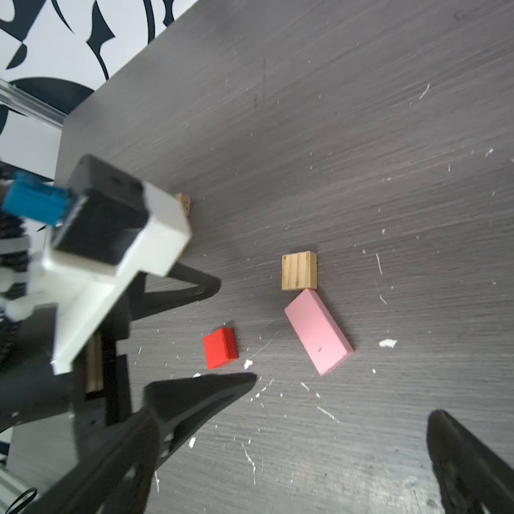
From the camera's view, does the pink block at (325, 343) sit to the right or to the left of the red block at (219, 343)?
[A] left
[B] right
B
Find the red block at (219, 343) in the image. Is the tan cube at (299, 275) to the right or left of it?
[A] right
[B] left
A
